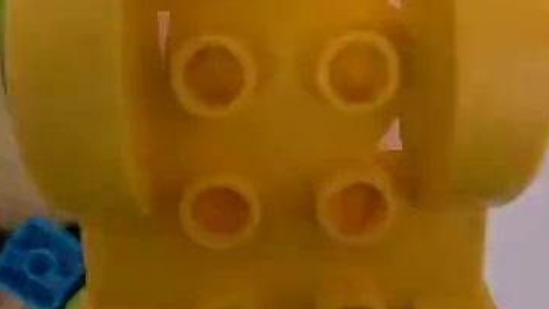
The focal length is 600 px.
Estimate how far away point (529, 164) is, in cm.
6.8
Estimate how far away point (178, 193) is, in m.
0.074
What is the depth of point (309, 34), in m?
0.072
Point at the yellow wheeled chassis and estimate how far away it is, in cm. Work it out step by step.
Position in the image: (283, 129)
Opposite edges: (37, 181), (531, 181)
Apparent size = 531 - 37 = 494 px
Physical size ≈ 5.6 cm
Distance from the camera = focal length × physical size / apparent size = 600 × 5.6 / 494 = 6.8 cm
